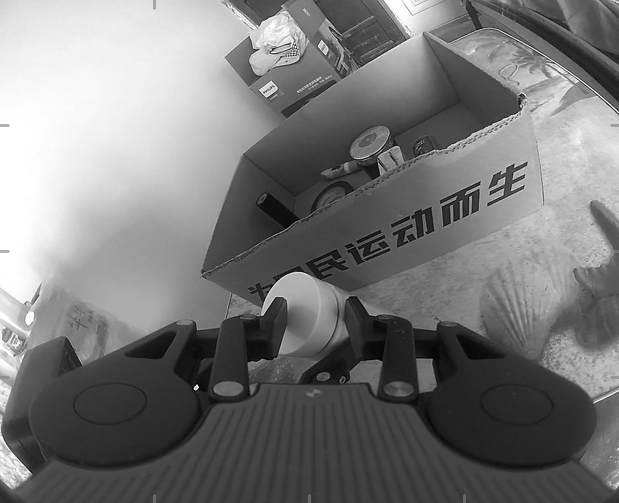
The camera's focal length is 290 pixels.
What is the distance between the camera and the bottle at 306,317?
About 5.7 in
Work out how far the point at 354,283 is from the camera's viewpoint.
About 11.0 in
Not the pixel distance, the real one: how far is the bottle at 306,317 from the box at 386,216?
About 3.8 in
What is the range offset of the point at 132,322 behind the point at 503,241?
About 21.1 in
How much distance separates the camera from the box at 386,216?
About 7.9 in
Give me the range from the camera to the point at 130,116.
About 35.1 in
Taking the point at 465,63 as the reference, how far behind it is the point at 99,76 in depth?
About 23.4 in
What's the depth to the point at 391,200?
About 7.5 in
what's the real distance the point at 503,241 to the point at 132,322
About 36.7 in
